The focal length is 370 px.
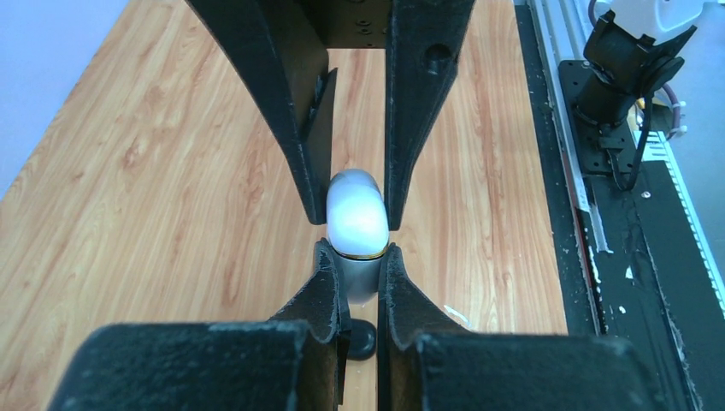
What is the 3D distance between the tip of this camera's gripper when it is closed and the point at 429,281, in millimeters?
273

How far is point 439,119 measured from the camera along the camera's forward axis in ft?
1.693

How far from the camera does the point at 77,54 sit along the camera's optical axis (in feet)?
1.934

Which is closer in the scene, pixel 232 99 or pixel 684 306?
pixel 684 306

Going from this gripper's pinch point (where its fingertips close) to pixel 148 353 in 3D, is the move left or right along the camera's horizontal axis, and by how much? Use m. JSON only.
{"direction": "left", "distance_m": 0.018}

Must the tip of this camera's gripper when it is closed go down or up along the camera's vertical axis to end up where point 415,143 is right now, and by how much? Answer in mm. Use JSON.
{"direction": "up", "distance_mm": 40}

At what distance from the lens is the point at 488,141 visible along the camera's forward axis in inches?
19.42

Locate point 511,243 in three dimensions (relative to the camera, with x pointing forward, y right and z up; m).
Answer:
(0.423, 0.163, -0.039)

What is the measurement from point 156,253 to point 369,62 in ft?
1.324

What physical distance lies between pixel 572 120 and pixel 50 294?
2.233ft

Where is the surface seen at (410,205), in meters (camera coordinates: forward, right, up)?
(0.453, 0.051, 0.005)

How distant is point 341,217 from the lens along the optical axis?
13.2 cm

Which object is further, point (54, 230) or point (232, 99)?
point (232, 99)

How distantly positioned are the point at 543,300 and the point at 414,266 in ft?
0.460

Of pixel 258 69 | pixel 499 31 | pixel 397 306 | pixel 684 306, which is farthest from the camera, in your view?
pixel 499 31

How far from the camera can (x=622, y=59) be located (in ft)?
1.284

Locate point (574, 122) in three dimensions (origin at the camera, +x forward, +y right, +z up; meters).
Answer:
(0.493, 0.275, 0.116)

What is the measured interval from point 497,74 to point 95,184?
588 millimetres

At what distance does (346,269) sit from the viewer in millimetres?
120

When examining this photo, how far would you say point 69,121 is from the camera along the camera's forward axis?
54.9 centimetres

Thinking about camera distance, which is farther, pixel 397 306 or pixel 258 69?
pixel 258 69

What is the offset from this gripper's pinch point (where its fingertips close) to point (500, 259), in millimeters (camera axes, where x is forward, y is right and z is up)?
(265, 149, -38)

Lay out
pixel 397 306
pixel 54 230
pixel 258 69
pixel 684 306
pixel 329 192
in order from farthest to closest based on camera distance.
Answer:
1. pixel 54 230
2. pixel 684 306
3. pixel 329 192
4. pixel 258 69
5. pixel 397 306

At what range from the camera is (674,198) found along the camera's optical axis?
1.428 ft

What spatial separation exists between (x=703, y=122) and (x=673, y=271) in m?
0.237

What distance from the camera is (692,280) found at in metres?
0.388

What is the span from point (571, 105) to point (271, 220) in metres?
0.431
